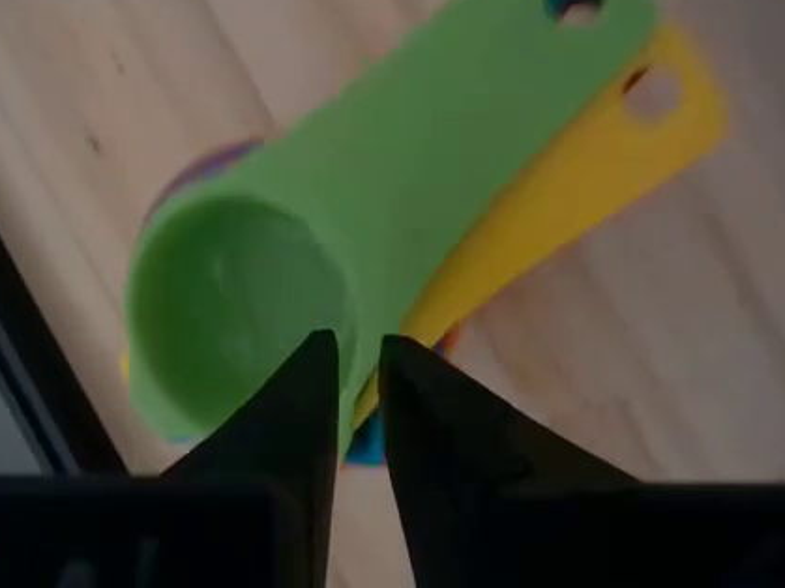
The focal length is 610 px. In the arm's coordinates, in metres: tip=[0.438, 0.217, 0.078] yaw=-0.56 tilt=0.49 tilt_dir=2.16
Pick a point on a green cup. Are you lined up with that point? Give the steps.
Green cup: at (274, 296)
Spot straight below the gripper: (468, 282)
Gap right in the picture ~ -0.034 m
Gap up in the picture ~ 0.005 m (measured in the arm's xy plane; from this camera angle, the point appears below the landing spot)
Picture right, in the arm's axes = (cos(yaw), sin(yaw)) = (cos(-0.56), sin(-0.56)) = (0.847, -0.531)
Picture up, in the arm's axes = (-sin(yaw), cos(yaw)) = (0.531, 0.847)
Move = gap right * picture right + gap up * picture up = -0.034 * (0.847, -0.531) + 0.005 * (0.531, 0.847) = (-0.026, 0.022) m
New position = tip + move = (0.438, 0.217) + (-0.026, 0.022) = (0.412, 0.239) m
Length of the move = sqrt((-0.026)**2 + 0.022**2) = 0.034 m
Lined up (within 0.02 m)? 0.034 >= 0.02, so no
